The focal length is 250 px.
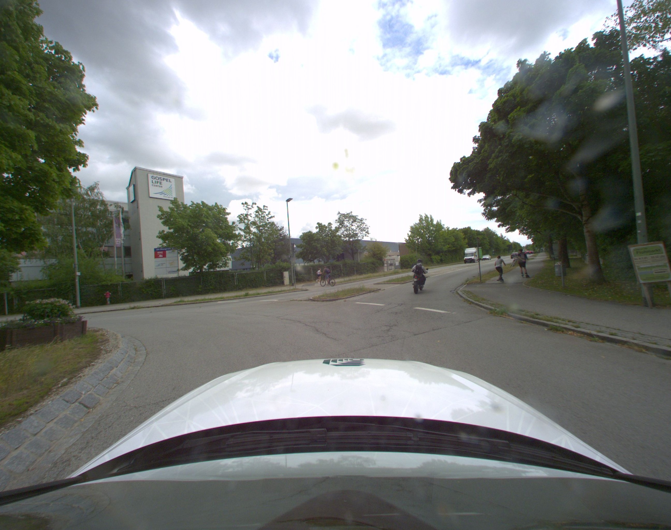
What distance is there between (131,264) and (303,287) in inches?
1237

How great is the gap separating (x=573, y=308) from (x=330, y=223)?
2904 centimetres

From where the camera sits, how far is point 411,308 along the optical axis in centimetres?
860

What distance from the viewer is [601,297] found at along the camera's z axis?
7.33 metres

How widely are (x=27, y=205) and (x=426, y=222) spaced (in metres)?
53.5

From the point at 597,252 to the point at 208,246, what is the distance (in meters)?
24.8

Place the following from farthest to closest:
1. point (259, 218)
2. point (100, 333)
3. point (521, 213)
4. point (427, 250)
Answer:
point (427, 250) → point (259, 218) → point (521, 213) → point (100, 333)

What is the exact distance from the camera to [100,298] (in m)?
20.0

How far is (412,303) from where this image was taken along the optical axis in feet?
32.4

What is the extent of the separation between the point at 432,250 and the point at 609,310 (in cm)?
5305

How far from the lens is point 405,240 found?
55.9 metres

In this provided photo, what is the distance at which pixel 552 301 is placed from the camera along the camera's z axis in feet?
24.6

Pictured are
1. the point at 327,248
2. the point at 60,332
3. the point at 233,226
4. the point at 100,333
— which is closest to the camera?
the point at 60,332

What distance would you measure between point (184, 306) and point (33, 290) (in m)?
13.6

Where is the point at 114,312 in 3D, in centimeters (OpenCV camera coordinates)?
(-1393, 297, 1550)

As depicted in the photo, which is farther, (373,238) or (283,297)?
(373,238)

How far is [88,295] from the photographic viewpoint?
19.9 metres

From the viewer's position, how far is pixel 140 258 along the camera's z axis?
34.4 meters

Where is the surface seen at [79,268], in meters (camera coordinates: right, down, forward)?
(-19.96, 0.40, 19.21)

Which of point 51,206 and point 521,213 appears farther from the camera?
point 521,213

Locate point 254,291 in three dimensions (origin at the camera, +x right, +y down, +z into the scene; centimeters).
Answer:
(-728, 236, 2128)

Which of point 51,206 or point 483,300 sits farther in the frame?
point 483,300

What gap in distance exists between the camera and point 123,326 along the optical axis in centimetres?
910
